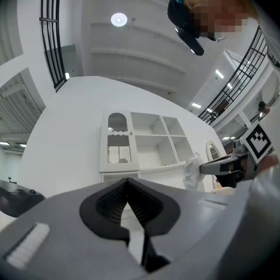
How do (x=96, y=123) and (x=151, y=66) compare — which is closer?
(x=96, y=123)

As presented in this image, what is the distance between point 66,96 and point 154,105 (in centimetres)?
169.9

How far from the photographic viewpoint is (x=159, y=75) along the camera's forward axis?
4212mm

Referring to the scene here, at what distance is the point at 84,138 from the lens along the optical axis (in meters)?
0.823

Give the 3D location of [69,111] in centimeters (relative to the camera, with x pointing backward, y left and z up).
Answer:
(-92.7, 104.4, 42.9)

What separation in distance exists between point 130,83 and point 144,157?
4.970 metres

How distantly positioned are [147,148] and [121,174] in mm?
527

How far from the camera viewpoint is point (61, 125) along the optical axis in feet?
2.587

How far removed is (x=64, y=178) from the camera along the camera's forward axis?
0.559m

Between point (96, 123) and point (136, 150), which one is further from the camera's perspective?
point (96, 123)

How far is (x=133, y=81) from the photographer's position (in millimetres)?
4287

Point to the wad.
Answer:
[192,168]

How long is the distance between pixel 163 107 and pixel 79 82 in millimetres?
2060

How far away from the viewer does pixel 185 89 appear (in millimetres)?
4859

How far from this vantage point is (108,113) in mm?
777

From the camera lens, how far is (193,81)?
4352mm

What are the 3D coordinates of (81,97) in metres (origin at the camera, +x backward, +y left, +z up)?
(-1.135, 1.014, 0.750)
